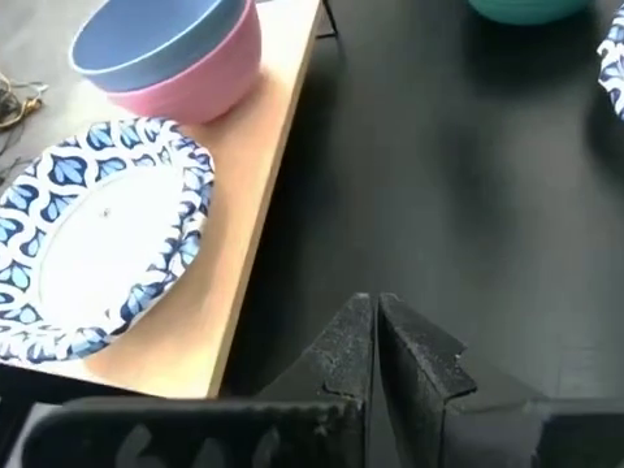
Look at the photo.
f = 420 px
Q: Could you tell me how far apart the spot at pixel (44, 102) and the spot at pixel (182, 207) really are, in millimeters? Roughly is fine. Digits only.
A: 2755
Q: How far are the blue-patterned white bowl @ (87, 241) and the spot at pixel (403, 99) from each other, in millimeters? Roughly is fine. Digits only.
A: 291
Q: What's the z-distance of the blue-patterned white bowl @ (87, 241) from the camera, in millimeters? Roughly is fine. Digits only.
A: 345
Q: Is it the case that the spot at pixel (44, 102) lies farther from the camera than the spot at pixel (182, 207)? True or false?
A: true
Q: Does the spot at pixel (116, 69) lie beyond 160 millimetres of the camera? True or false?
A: true
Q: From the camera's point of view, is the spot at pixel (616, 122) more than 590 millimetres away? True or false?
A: false
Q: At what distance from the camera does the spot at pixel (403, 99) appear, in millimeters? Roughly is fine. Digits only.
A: 375
